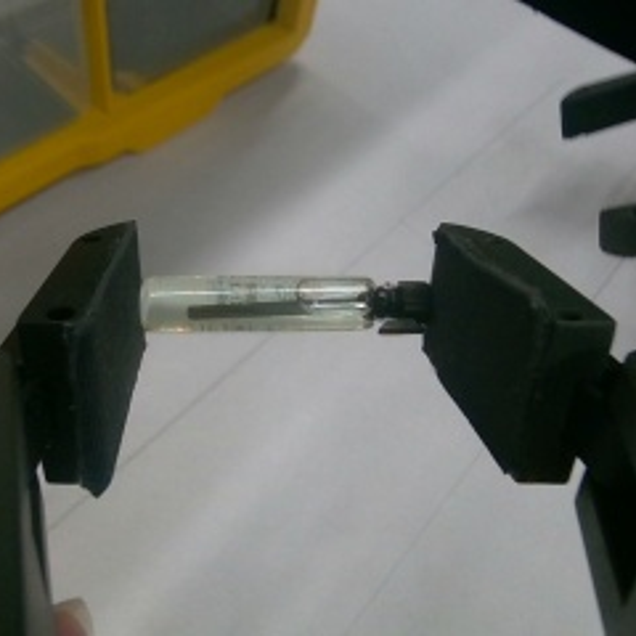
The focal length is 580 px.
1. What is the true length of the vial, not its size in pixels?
approximately 47 millimeters
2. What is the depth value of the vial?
approximately 94 millimeters
